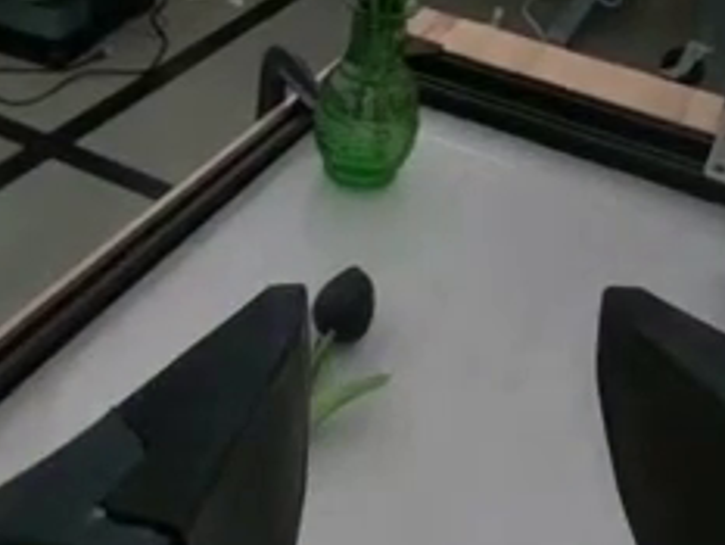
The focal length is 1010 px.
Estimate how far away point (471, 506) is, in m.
0.496
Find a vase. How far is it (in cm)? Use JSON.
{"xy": [371, 107], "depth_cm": 68.6}
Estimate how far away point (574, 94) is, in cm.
84.5
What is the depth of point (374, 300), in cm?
61.8
